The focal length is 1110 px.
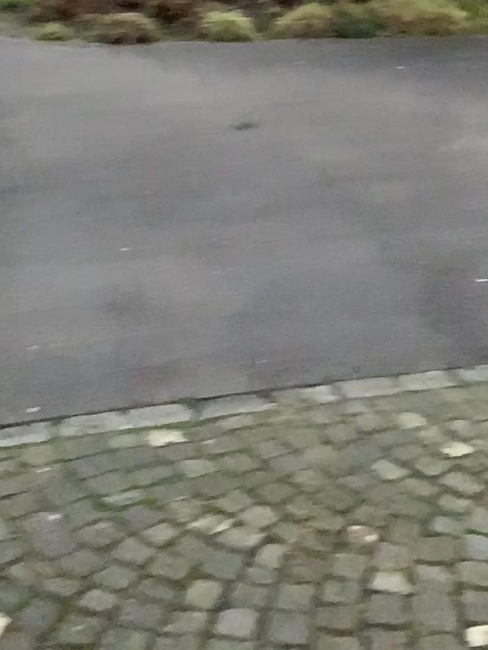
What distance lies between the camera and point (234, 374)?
3.40m

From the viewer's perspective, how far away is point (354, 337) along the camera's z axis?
3648 mm

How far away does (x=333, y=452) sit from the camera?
2970 millimetres

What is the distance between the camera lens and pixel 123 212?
487 cm

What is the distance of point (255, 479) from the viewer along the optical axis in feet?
9.35

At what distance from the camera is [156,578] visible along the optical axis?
2.49 meters

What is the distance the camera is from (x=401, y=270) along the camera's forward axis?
4.24 metres

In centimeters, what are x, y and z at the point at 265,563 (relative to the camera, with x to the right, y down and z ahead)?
(5, 52, 253)

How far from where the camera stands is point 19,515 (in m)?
2.71

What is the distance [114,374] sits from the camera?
3398mm
